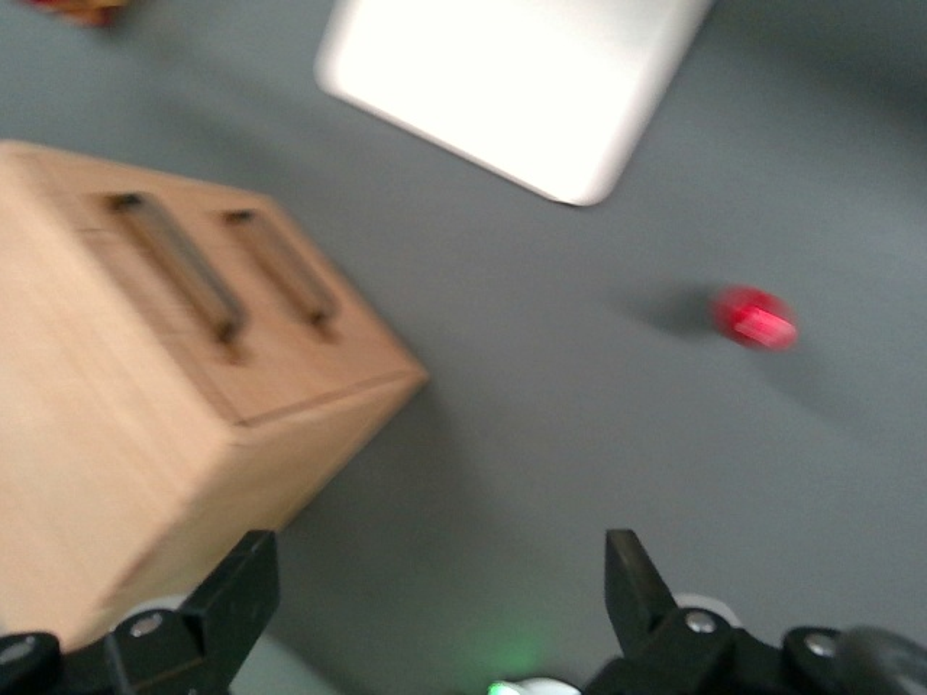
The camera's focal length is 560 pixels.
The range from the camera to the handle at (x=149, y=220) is 19 inches.
